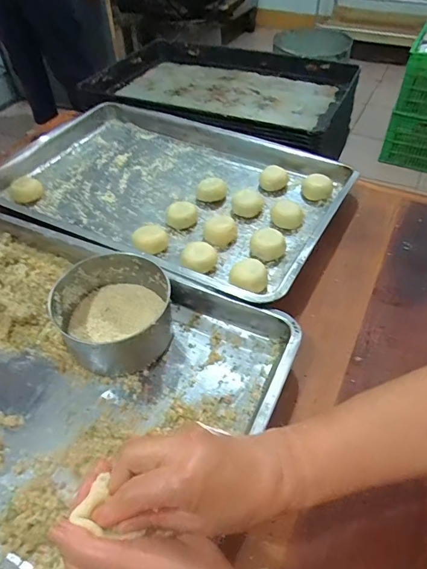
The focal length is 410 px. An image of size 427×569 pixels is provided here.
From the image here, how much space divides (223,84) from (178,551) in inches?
41.49

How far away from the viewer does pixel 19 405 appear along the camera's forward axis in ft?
1.58

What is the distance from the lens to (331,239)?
26.16 inches

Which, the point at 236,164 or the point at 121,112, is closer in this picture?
the point at 236,164

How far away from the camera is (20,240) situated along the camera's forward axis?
26.07 inches

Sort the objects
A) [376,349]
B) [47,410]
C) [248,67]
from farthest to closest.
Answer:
[248,67]
[376,349]
[47,410]

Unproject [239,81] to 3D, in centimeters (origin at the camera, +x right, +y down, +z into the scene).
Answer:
(6.9, -53.2, 107.3)

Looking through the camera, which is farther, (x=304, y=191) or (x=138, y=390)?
(x=304, y=191)

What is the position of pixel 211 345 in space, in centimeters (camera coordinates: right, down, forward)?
(-0.2, 7.9, 53.4)

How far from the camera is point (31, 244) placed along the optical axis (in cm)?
65.4

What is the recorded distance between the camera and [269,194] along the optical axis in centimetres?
76.5

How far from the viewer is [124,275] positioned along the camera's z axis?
1.842 ft

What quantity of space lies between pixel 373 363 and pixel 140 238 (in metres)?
0.37

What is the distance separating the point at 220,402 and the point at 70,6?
6.196 ft

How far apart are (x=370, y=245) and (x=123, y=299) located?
1.324 feet

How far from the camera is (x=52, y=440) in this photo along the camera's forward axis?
0.45 metres

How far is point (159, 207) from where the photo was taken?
73.2 cm

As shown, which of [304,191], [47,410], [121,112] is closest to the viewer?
[47,410]

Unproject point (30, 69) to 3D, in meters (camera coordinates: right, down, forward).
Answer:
(-0.829, -0.977, 1.861)

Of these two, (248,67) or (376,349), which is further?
(248,67)

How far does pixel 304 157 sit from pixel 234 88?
381mm

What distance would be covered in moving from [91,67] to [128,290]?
1788 millimetres

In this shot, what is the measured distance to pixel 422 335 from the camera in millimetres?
542
